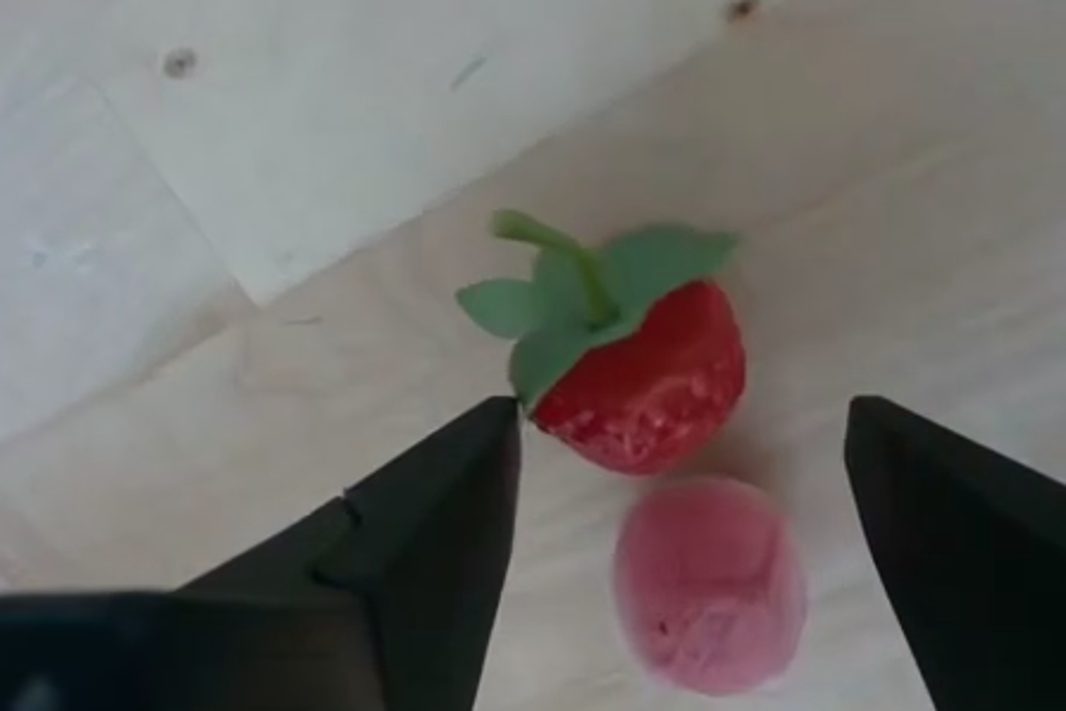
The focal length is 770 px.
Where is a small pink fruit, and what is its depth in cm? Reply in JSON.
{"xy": [711, 580], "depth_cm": 11.3}
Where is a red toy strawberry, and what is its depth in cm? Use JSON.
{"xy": [642, 373], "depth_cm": 11.1}
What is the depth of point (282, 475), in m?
0.143
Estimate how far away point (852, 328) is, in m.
0.120
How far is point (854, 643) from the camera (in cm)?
14.1
